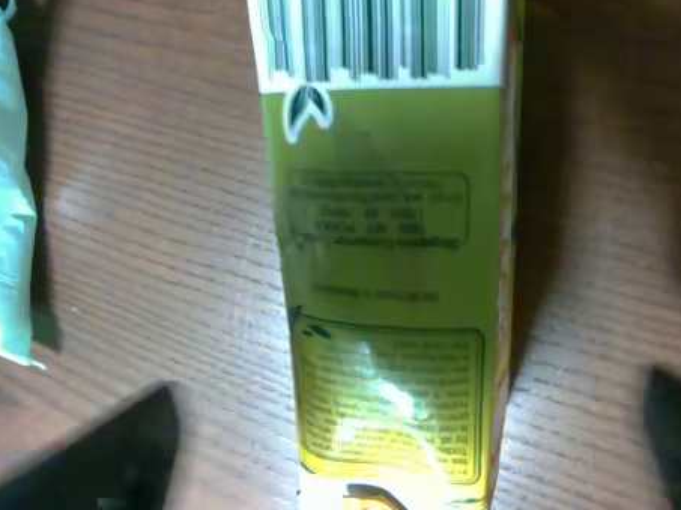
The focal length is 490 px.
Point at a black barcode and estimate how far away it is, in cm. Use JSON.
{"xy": [388, 23], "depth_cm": 6.3}
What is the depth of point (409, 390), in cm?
8.1
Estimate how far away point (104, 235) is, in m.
0.16
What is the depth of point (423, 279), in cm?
7.4
